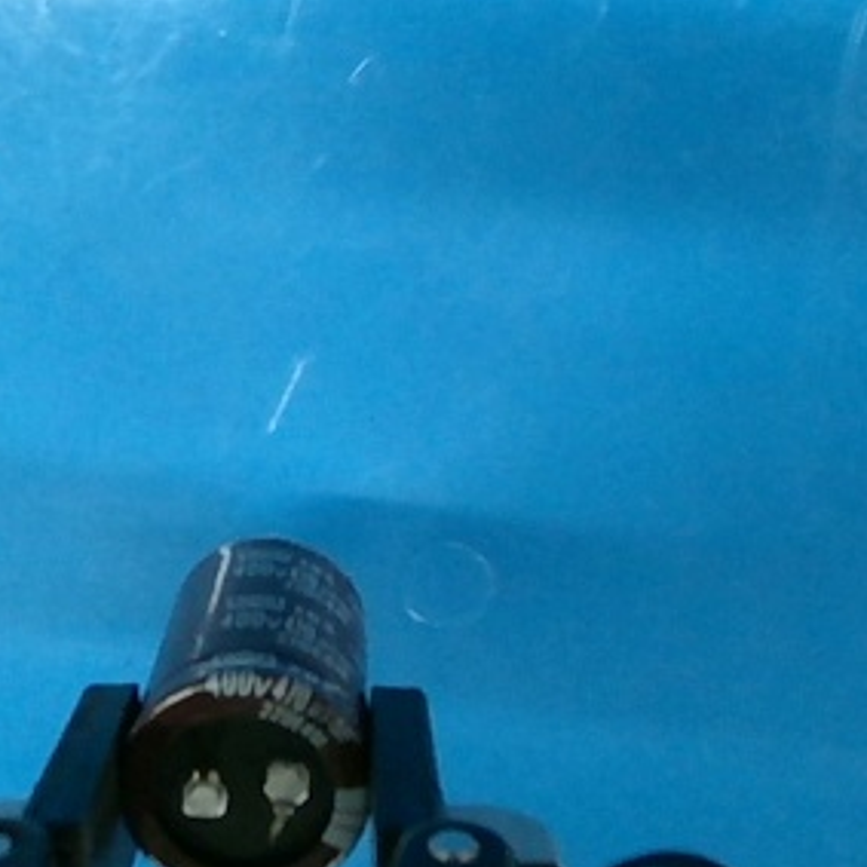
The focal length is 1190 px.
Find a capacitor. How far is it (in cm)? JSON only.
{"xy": [249, 736], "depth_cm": 13.8}
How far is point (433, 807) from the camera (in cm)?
13.0
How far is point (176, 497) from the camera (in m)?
0.206
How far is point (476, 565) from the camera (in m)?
0.205
